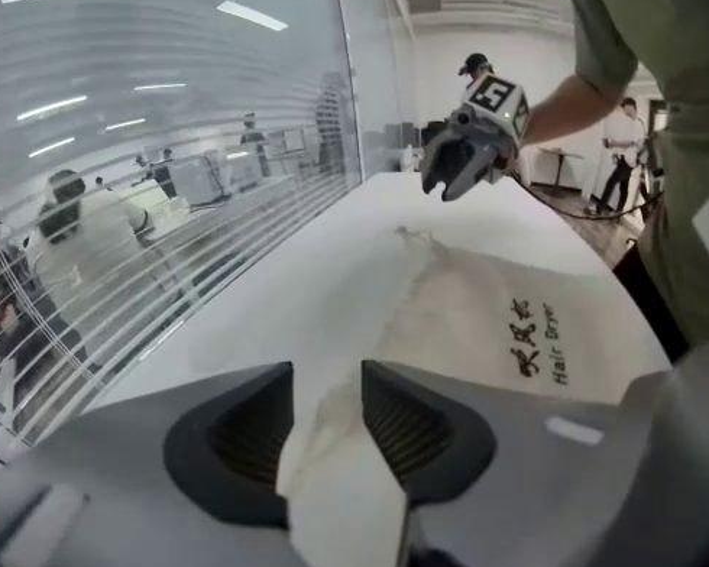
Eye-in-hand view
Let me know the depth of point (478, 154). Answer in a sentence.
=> Point (478, 154) is at a depth of 0.250 m.
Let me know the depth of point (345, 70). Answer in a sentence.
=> Point (345, 70) is at a depth of 0.531 m.
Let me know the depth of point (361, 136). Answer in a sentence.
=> Point (361, 136) is at a depth of 0.729 m.
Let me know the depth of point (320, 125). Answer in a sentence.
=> Point (320, 125) is at a depth of 0.489 m.
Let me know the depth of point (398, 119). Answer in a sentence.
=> Point (398, 119) is at a depth of 1.371 m.
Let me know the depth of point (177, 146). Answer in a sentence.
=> Point (177, 146) is at a depth of 0.199 m.
